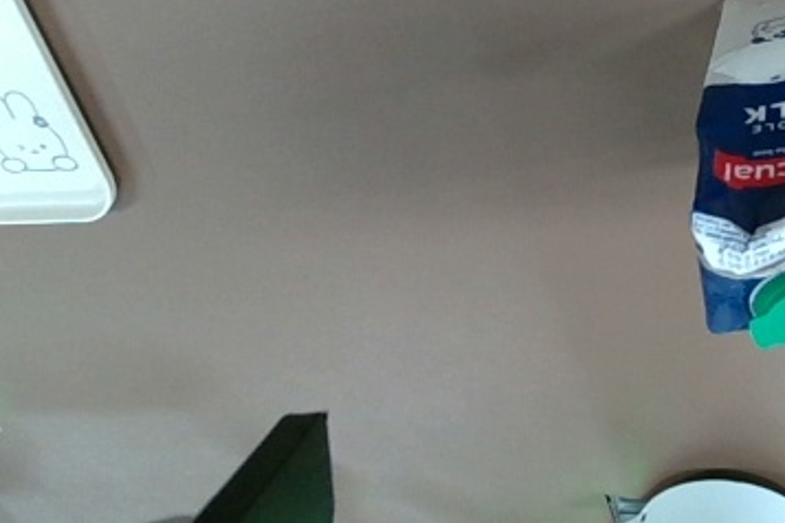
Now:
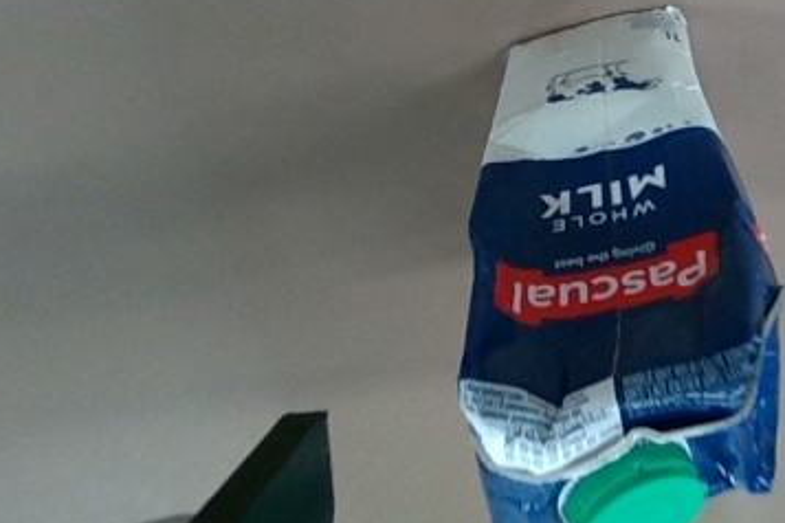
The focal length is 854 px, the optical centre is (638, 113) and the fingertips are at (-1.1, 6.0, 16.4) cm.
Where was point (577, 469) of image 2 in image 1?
[762, 273]
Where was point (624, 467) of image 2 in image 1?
out of view
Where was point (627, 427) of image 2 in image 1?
out of view
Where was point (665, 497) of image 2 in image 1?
out of view
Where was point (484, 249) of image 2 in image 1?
[706, 141]
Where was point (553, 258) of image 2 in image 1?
[752, 149]
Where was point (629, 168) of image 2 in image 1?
out of view
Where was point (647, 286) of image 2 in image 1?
out of view
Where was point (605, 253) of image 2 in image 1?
out of view
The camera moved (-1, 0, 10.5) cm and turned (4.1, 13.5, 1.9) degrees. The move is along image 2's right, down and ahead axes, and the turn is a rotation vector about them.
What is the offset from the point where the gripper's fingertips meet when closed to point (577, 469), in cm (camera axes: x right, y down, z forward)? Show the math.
In image 1: (762, 273)
Lens distortion: small
Corrected for the turn = (762, 273) rotated by (-4.1, -13.5, -1.9) degrees = (566, 335)
Shift in y = 335 − 469 = -134 px
Pixels from centre = 335 − 113 = 222 px
Depth = (focal length × move down − pixels from centre × move ahead) ÷ shift = (854 × 0 − 222 × 10.5) ÷ (-134) = (0 − 2331) ÷ (-134) = -2331 ÷ (-134) = 17.4 cm
Right of the camera = (x − centre x) × depth ÷ focal length = (577 − 638) × 17.4 ÷ 854 = -1.2 cm
Down from the camera = (y − centre y) × depth ÷ focal length = (469 − 113) × 17.4 ÷ 854 = 7.3 cm
Offset = (right, down, depth) − fingertips = (-1.2, 7.3, 17.4) − (-1.1, 6.0, 16.4) = (-0.1, 1.3, 1.0) cm
Between the fingers? maybe
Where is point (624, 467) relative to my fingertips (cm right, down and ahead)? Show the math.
In image 1: out of view, so can't triangulate
Depth ≈ 18.1 cm
Right of the camera = (x − centre x) × depth ÷ focal length = (624 − 638) × 18.1 ÷ 854 = -0.3 cm
Down from the camera = (y − centre y) × depth ÷ focal length = (467 − 113) × 18.1 ÷ 854 = 7.5 cm
Offset = (right, down, depth) − fingertips = (-0.3, 7.5, 18.1) − (-1.1, 6.0, 16.4) = (0.8, 1.5, 1.7) cm
Between the fingers? no
